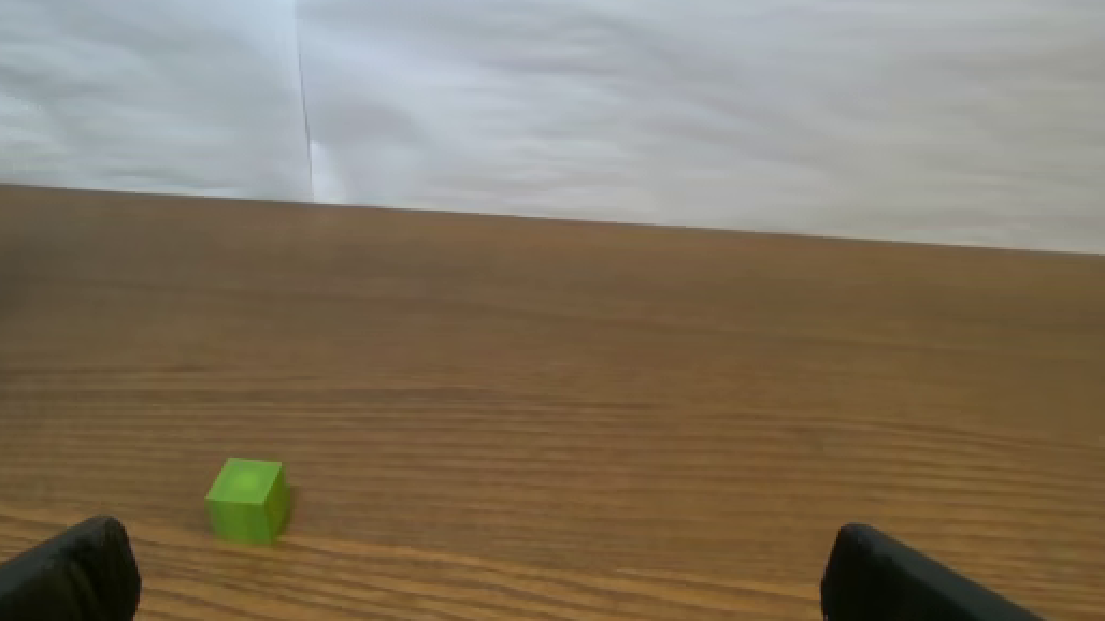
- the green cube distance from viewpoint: 308 millimetres
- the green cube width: 34 millimetres
